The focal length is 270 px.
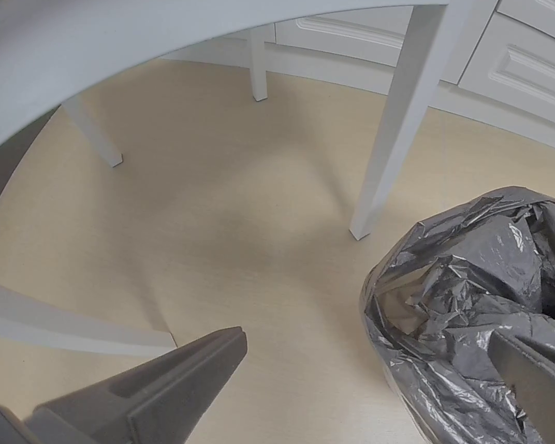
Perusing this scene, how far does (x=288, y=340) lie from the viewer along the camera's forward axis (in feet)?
1.184

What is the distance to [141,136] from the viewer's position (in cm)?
55.4

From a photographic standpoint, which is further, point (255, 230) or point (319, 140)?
point (319, 140)

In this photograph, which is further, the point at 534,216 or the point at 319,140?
the point at 319,140

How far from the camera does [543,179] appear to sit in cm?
40.0

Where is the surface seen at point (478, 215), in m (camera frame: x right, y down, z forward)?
(0.125, -0.003, 0.137)

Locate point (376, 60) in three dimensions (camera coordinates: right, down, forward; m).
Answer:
(0.185, -0.332, 0.464)

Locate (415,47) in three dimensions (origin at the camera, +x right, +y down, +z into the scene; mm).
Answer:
(80, -111, 132)

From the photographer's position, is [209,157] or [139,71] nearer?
[209,157]

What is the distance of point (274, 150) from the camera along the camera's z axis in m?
0.499

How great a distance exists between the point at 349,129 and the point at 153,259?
42.5cm

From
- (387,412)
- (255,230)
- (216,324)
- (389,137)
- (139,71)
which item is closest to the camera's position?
(389,137)

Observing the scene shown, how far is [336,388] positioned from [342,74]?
59.6 cm

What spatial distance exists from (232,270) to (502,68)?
2.029 feet

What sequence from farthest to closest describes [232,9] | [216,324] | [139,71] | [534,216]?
[139,71]
[216,324]
[534,216]
[232,9]

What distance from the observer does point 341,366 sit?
0.336 m

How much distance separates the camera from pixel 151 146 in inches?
21.15

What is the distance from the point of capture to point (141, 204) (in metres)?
0.482

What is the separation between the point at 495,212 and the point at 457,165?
393 mm

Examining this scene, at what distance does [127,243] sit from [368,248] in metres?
0.398

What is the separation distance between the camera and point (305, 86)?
22.48 inches

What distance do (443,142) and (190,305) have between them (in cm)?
55.6

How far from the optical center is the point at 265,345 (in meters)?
0.362
